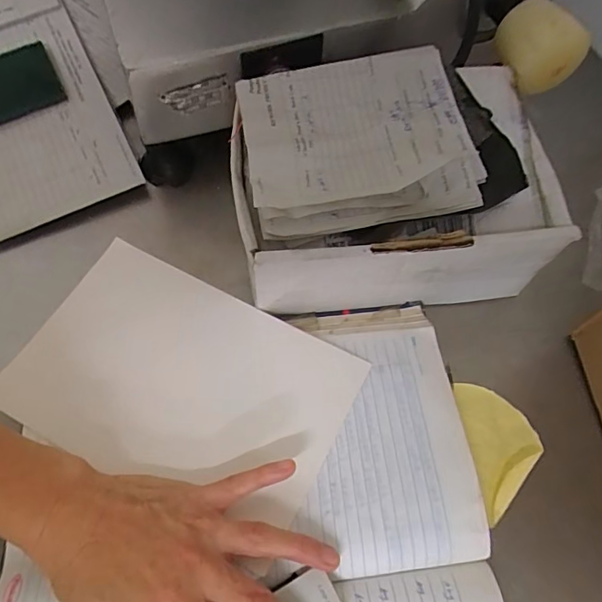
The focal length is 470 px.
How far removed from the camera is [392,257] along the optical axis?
0.910 ft

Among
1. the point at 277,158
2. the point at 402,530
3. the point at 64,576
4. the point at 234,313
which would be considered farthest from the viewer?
the point at 234,313

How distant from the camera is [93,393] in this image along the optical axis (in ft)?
1.031

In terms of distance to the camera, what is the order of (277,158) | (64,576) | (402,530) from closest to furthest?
(64,576), (402,530), (277,158)

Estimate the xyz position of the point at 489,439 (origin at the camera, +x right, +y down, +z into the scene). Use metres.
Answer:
(0.118, 0.087, 0.296)

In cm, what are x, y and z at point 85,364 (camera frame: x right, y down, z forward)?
(-14.7, 4.3, 32.4)

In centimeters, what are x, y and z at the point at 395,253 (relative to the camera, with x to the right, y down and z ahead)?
(5.5, -2.8, 27.4)

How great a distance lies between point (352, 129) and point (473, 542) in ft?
0.829

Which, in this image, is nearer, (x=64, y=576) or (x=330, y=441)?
(x=64, y=576)

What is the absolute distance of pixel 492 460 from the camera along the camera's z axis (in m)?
0.288

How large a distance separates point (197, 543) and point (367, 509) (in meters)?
0.094

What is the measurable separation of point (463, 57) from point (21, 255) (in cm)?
35.6

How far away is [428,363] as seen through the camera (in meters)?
0.310

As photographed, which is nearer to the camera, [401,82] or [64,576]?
[64,576]

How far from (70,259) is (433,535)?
319mm

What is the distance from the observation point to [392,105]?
1.003 ft

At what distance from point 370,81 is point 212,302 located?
184 millimetres

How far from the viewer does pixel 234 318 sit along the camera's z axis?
1.092ft

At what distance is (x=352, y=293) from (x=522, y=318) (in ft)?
0.447

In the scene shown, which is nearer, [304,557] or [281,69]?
[304,557]

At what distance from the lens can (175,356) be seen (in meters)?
0.327

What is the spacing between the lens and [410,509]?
26.4 centimetres

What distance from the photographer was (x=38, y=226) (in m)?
0.374
